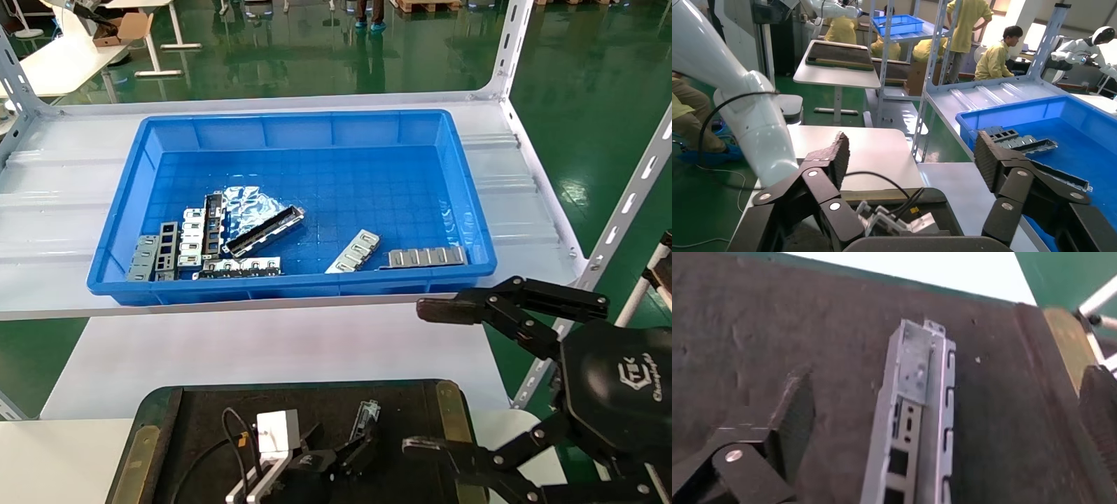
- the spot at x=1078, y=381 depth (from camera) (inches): 12.3
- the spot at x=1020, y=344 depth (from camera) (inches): 12.4
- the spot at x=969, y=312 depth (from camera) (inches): 12.2
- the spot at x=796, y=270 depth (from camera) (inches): 10.0
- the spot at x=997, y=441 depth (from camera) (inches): 10.1
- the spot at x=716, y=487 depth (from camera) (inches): 4.3
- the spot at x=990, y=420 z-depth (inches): 10.4
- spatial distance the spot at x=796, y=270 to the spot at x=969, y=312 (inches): 4.7
